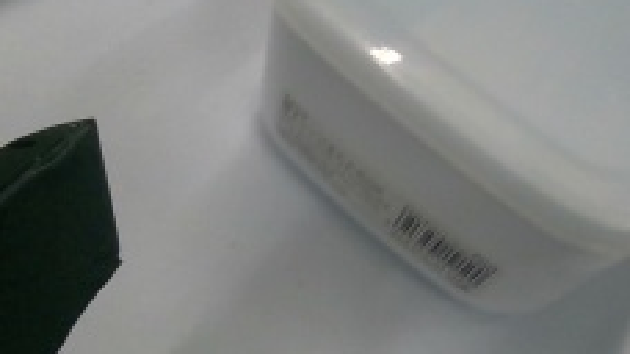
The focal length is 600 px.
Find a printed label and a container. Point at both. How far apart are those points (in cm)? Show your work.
Printed label: at (399, 222), depth ≈ 15.0 cm
Container: at (523, 29), depth ≈ 13.7 cm
Offset across the image ≈ 5.3 cm
Depth offset = 15.0 − 13.7 = 1.3 cm
Straight-line distance = √(offset across the image² + depth offset²) = √(5.3² + 1.3²) = 5.5 cm
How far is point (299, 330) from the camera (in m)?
0.152
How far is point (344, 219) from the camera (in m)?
0.172
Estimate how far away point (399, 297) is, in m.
0.163
